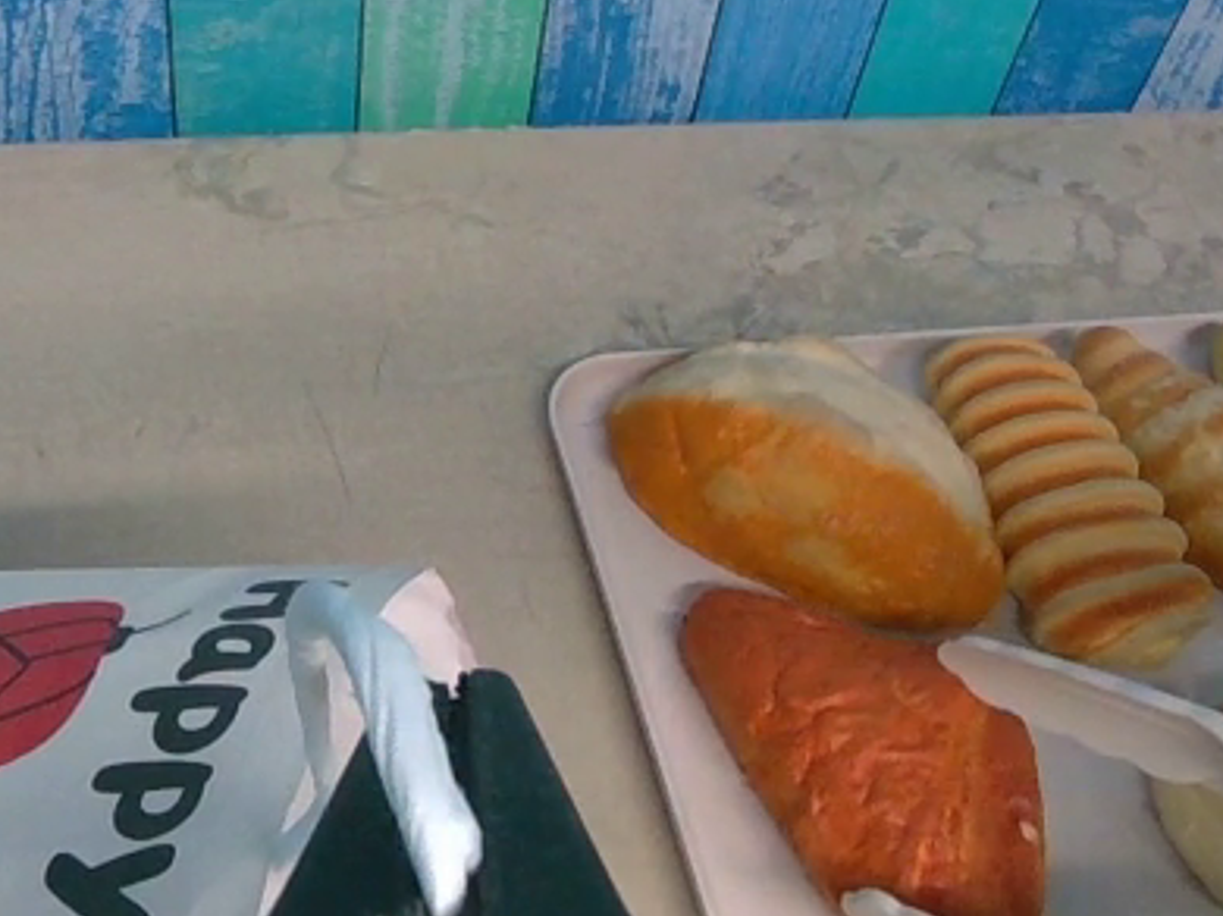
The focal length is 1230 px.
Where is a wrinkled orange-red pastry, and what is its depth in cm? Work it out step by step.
Location: (898, 785)
Opposite edges: (844, 893), (881, 639)
Size in pixels = sqrt((881 - 844)**2 + (893 - 639)**2) = 257 px
Actual size ~ 7.8 cm
Distance from the camera = focal length * actual size / size in pixels = 1230 * 7.8 / 257 = 37.3 cm
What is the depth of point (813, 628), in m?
0.40
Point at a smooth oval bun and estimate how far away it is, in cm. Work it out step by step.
Location: (766, 453)
Opposite edges: (624, 394), (993, 541)
Size in pixels = sqrt((993 - 624)**2 + (541 - 394)**2) = 397 px
Actual size ~ 14.1 cm
Distance from the camera = focal length * actual size / size in pixels = 1230 * 14.1 / 397 = 43.7 cm
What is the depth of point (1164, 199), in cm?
65.9
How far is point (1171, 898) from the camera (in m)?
0.38
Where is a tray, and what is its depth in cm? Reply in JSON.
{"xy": [1130, 901], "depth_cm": 37.5}
